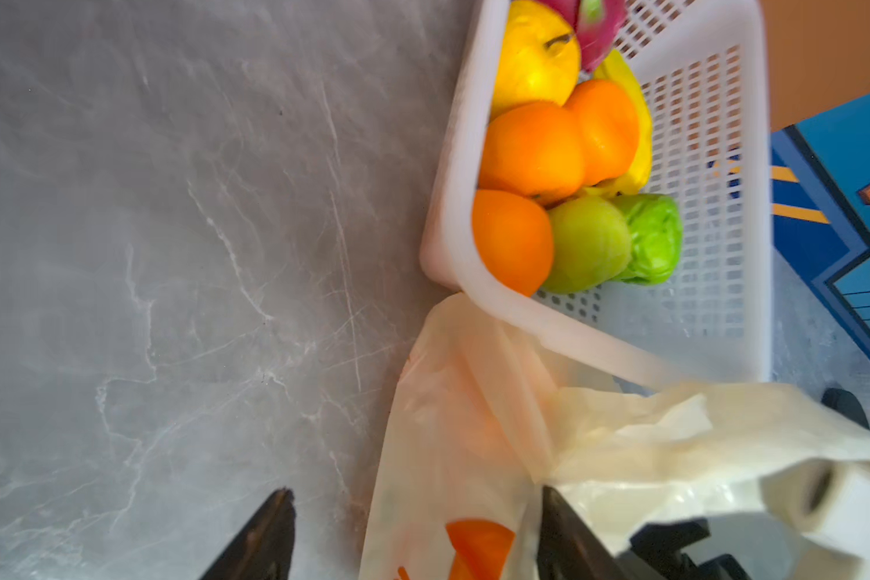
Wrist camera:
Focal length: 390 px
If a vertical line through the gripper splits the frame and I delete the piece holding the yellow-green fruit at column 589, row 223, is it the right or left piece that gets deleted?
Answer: right
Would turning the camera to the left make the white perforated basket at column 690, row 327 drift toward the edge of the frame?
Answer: yes
